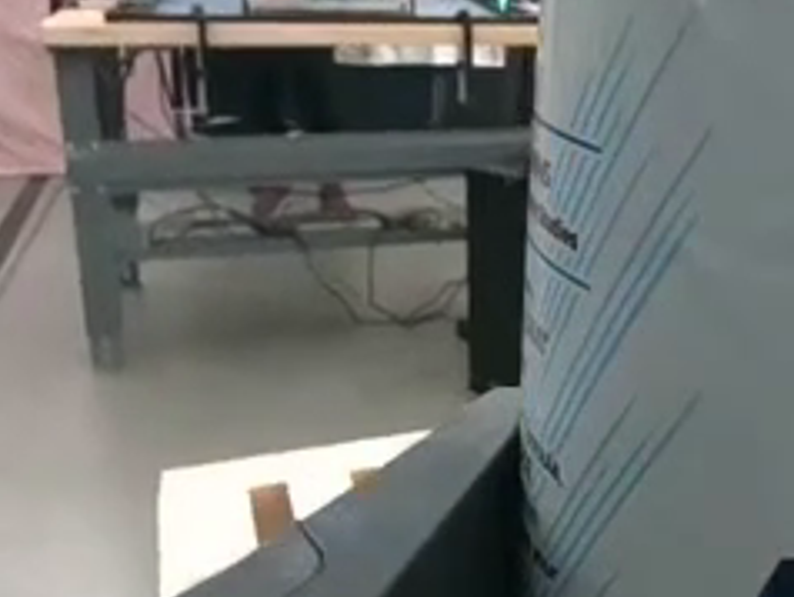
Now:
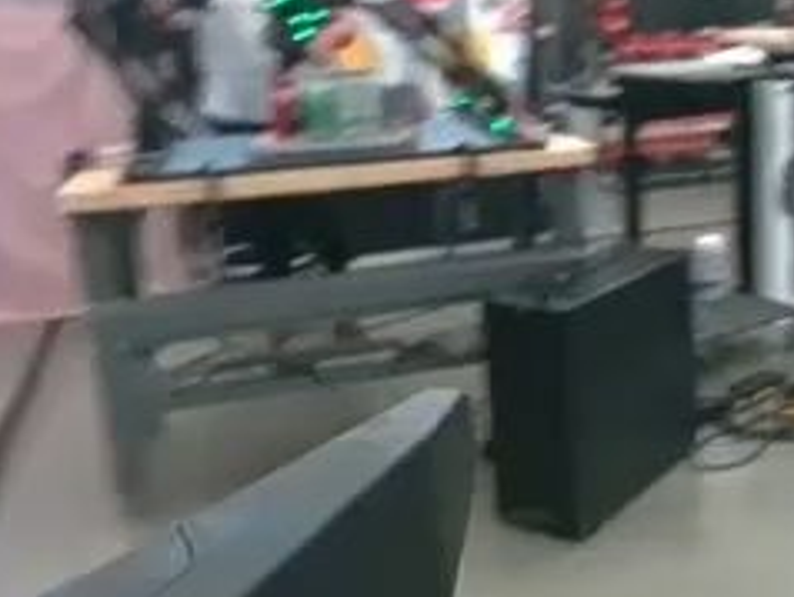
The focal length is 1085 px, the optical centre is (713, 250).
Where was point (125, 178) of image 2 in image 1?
[111, 16]
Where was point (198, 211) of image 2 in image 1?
[185, 60]
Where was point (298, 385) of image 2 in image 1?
[279, 246]
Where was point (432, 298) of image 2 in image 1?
[417, 169]
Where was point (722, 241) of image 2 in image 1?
hidden
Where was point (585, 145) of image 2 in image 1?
hidden
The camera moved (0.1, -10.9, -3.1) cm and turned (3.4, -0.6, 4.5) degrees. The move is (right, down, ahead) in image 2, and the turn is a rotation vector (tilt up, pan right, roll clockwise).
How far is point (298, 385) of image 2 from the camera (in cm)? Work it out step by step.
Match in image 1: (279, 246)
Lens distortion: small
Corrected for the turn = (279, 246) rotated by (-3.4, 0.6, -4.5) degrees = (295, 344)
Disparity in y = 344 - 385 = -41 px
Pixels from centre = 344 - 250 = 94 px
Depth = (focal length × move down - pixels from centre × move ahead) / disparity = (1085 × (-10.9) - 94 × (-3.1)) / (-41) = (-11826.5 - (-291.4)) / (-41) = -11535.1 / (-41) = 281.3 cm
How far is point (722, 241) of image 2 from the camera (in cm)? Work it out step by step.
Match in image 1: hidden, so can't triangulate
Depth by eye ≈ 397.4 cm
